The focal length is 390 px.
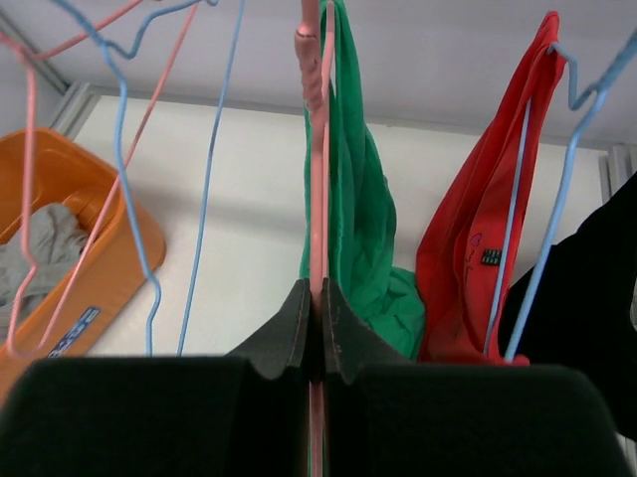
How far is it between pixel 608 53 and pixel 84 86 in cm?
94.1

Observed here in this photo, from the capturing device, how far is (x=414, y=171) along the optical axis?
67.5 cm

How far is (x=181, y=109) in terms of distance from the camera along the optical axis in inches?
31.26

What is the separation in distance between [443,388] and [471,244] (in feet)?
1.157

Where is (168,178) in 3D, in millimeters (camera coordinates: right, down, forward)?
(-283, -122, 725)

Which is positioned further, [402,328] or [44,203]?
[44,203]

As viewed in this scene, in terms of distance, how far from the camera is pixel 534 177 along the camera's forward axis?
0.645 m

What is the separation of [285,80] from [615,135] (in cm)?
57.8

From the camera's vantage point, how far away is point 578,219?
1.990ft

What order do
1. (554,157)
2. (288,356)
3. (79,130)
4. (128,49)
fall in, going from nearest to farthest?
(288,356) → (554,157) → (128,49) → (79,130)

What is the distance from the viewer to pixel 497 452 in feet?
0.095

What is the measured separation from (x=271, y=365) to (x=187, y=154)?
741 millimetres

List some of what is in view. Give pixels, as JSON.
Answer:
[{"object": "pink hanger", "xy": [315, 150]}]

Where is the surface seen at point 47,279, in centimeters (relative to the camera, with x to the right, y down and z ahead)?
(-39.4, 5.2, 55.6)

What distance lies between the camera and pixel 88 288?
50.8 cm

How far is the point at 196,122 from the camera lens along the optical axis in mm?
775

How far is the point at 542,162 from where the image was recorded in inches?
25.83

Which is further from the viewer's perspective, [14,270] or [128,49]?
[128,49]
